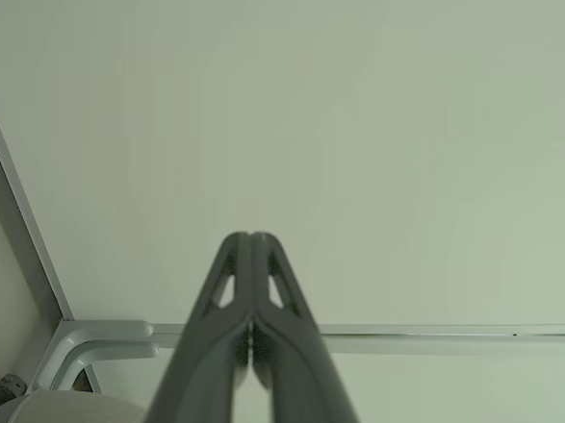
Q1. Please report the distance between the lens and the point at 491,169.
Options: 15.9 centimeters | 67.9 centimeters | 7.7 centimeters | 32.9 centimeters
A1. 67.9 centimeters

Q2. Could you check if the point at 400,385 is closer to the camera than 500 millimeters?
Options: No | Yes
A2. No

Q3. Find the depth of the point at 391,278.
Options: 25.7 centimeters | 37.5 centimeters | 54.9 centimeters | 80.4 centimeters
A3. 80.4 centimeters

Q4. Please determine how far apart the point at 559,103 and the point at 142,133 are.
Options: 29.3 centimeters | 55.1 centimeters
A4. 55.1 centimeters

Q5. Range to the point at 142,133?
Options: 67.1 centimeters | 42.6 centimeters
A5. 67.1 centimeters

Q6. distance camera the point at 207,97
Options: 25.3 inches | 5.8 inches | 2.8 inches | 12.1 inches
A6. 25.3 inches

